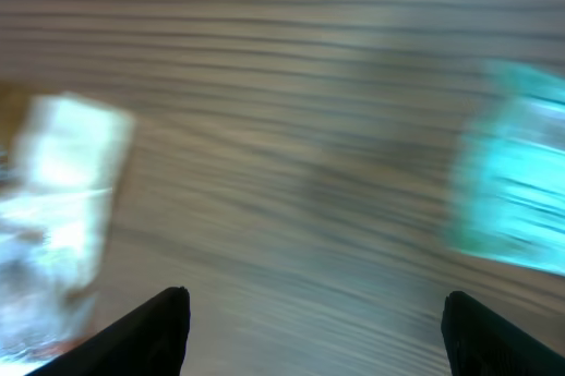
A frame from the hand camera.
- Measuring the gap starting at the gripper and ending at the pale pouch seen at 49,191, which direction would the ruler point, from the camera's view, right or left?
- Left.
- Which half of the frame is the better place to drop a tool that must not touch the pale pouch seen at 49,191, right or left?
- Right.
